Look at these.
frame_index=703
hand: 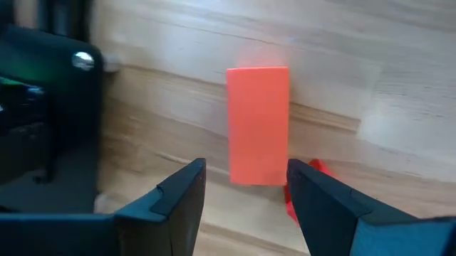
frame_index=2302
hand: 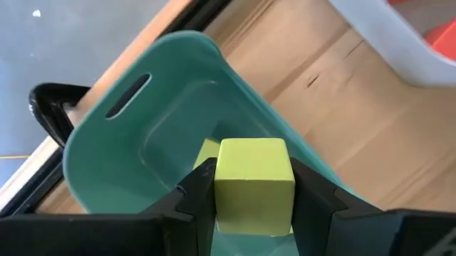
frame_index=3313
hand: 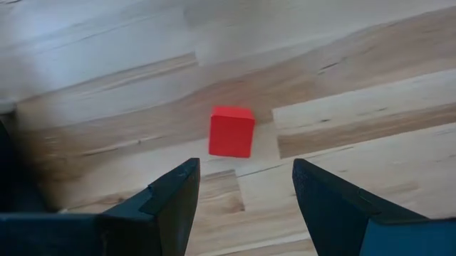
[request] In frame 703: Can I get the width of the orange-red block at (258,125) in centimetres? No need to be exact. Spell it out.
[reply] Three centimetres.
